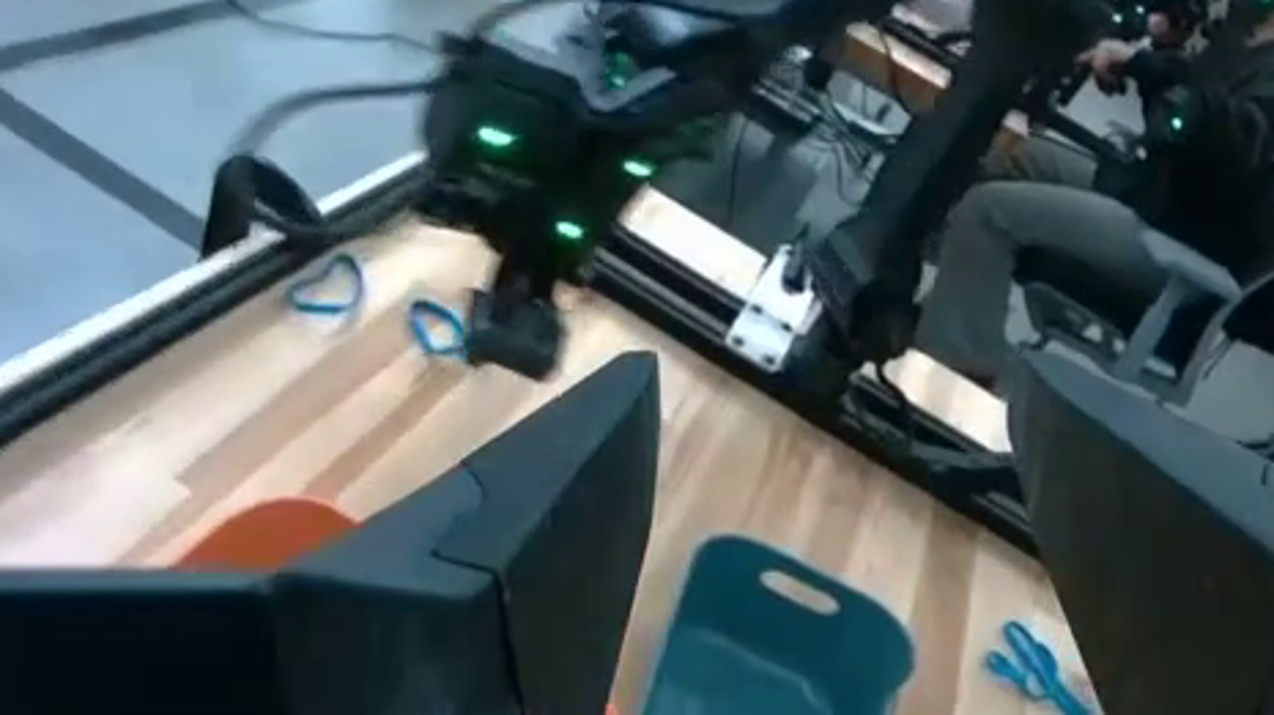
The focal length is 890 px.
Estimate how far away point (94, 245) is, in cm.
167.1
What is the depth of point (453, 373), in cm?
62.2
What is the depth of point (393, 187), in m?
0.731
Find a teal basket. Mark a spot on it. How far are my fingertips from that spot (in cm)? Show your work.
Where the fingertips would meet: pixel (846, 395), depth ≈ 11.0 cm
Teal basket: pixel (787, 647), depth ≈ 54.9 cm
Ahead = object depth − fingertip depth = 54.9 − 11.0 = 43.9 cm
Right of the fingertips ≈ 0.4 cm
Down from the fingertips ≈ 23.4 cm
Distance = √(ahead² + right² + down²) = √(43.9² + 0.4² + 23.4²) = 49.7 cm
